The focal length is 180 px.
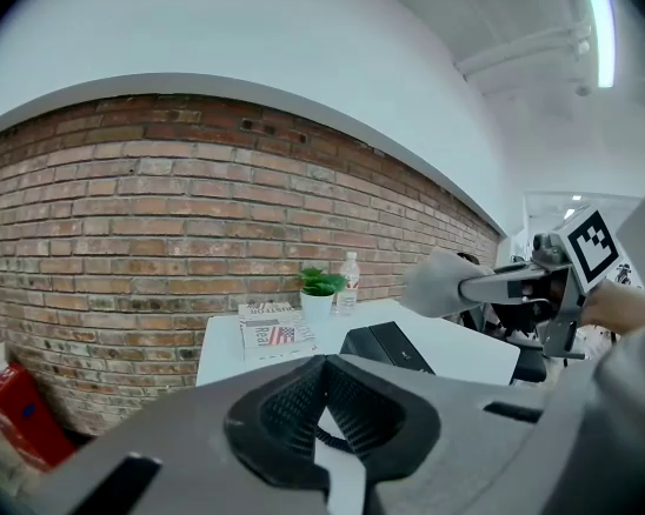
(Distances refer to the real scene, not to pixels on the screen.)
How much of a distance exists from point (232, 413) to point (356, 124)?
2.407ft

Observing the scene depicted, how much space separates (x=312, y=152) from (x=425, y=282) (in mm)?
598

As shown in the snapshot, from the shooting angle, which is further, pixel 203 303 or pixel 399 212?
pixel 399 212

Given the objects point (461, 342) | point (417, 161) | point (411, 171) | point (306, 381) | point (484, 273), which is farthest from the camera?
point (411, 171)

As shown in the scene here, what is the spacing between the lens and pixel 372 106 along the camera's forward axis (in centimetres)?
53.6

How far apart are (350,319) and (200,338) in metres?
0.51

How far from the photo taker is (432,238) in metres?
1.02

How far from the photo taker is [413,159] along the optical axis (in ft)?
2.35

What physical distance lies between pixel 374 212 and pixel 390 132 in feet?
1.10

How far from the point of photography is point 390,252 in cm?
84.1

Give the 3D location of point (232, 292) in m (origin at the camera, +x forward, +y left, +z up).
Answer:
(0.524, 0.288, -0.109)

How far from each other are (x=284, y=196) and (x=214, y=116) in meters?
0.36

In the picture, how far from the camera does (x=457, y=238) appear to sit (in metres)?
1.21

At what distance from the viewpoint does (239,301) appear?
537mm

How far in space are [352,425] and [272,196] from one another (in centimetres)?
59.5

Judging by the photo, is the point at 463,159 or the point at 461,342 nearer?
the point at 461,342

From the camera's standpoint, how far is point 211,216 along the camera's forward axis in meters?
0.48

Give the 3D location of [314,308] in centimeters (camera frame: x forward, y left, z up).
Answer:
(51.5, 2.3, -15.3)

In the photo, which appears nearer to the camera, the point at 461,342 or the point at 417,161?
the point at 461,342

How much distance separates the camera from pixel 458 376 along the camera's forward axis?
0.937 ft

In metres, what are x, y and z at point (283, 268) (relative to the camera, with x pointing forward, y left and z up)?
(0.599, 0.135, -0.038)

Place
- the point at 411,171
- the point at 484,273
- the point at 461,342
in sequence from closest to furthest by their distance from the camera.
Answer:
the point at 484,273
the point at 461,342
the point at 411,171

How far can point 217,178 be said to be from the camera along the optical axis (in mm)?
473
